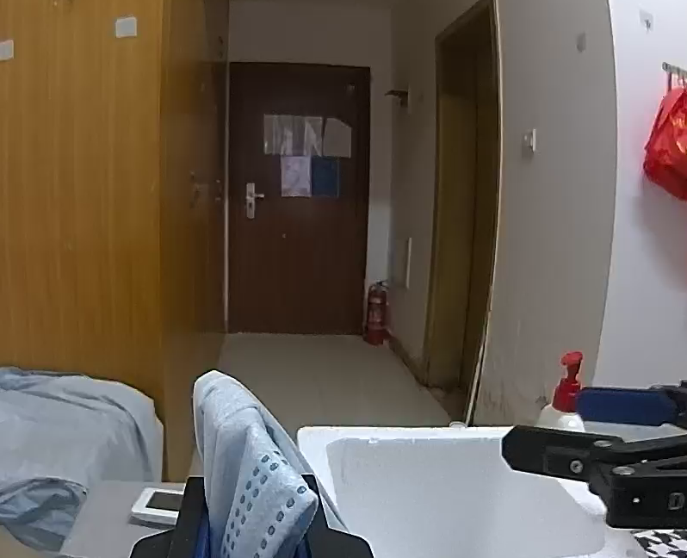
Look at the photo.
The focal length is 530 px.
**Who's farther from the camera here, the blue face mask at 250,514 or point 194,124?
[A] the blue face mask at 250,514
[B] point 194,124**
B

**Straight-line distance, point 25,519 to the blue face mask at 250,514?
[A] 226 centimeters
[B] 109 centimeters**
B

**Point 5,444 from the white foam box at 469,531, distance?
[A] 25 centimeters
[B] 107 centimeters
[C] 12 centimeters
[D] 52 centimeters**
B

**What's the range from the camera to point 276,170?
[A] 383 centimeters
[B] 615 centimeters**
A

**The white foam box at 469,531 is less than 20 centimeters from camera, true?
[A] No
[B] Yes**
A

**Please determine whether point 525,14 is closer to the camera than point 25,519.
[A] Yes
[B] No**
B

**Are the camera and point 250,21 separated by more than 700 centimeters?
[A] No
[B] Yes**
A

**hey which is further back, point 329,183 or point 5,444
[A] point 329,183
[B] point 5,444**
A

